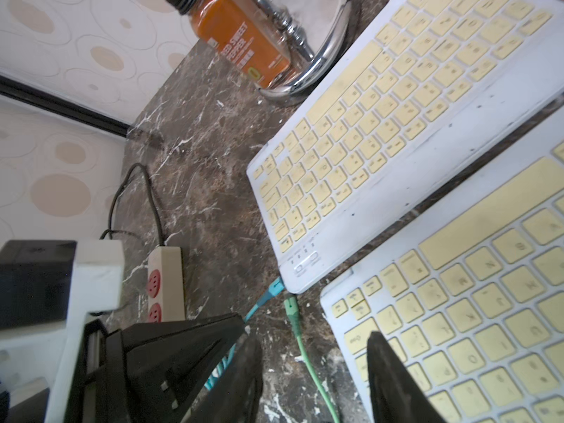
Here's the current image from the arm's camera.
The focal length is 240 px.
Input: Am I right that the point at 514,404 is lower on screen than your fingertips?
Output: yes
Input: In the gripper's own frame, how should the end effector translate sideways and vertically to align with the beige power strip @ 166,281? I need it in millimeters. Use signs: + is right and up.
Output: -211, -144
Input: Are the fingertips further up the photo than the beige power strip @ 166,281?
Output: no
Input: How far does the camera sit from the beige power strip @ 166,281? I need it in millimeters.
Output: 332
